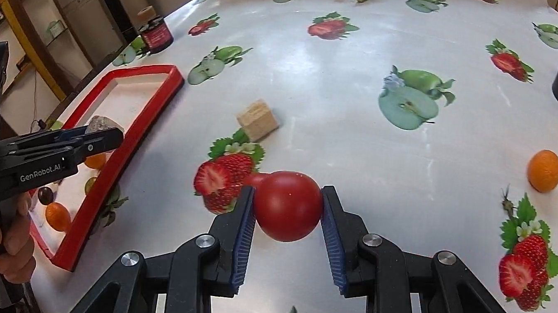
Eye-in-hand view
Question: Suppose a person claims the red tomato at (287,200) is closer to the lens than the tan wafer block at (257,121). Is that person right or wrong?
Answer: Right.

Question: Adding atmospheric haze in post, where far objects fade toward gray, which of the tan wafer block at (257,121) or the red tomato at (287,200) would keep more of its original color?
Answer: The red tomato.

